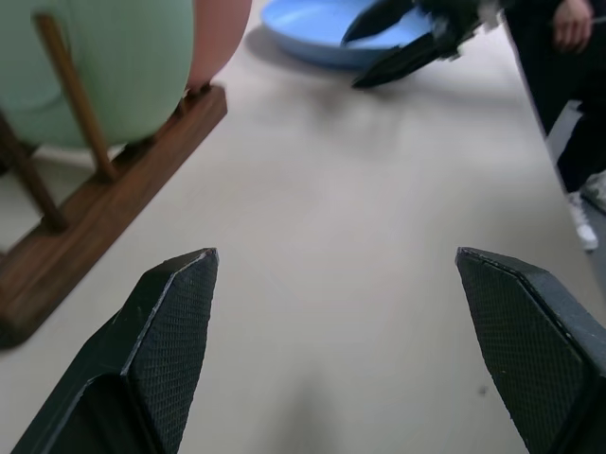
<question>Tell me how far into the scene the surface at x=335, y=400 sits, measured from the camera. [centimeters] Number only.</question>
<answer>13.6</answer>
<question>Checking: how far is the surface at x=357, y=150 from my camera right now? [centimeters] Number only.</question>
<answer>25.2</answer>
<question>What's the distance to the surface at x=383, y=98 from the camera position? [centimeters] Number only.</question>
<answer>30.5</answer>
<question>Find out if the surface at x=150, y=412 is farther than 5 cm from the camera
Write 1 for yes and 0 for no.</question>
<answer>1</answer>
